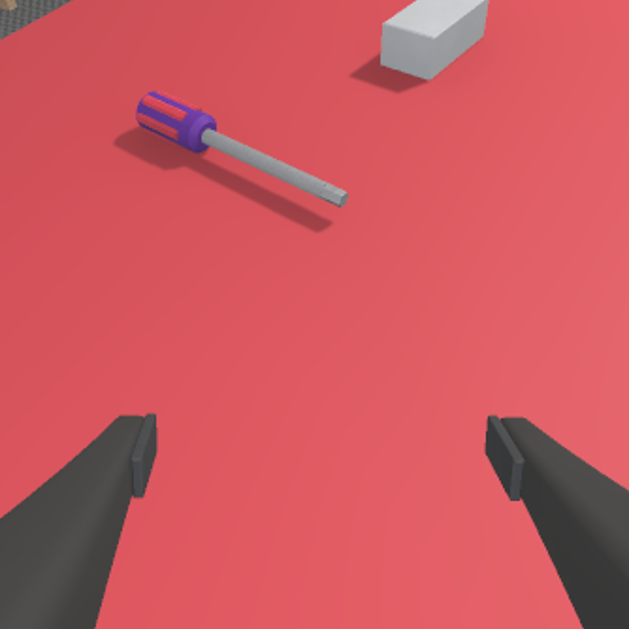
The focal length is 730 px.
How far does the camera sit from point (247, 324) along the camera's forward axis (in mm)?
282

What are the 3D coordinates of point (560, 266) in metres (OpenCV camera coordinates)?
(0.098, -0.020, 0.302)

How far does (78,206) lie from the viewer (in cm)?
33.2

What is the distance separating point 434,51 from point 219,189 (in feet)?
0.477

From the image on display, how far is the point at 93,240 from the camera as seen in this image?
0.316m

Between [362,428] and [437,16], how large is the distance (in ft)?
0.838

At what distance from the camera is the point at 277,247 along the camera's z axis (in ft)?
1.022

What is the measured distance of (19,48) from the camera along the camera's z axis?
1.443ft

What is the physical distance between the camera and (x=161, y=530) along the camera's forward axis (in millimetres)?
228

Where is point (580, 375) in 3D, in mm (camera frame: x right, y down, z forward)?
(92, 21, 265)

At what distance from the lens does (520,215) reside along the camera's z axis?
0.323 meters

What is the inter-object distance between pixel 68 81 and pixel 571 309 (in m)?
0.301

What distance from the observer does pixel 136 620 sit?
21.0cm

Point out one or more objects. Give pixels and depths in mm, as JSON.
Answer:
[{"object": "screwdriver", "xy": [202, 134], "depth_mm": 347}, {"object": "box", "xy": [434, 31], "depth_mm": 386}]
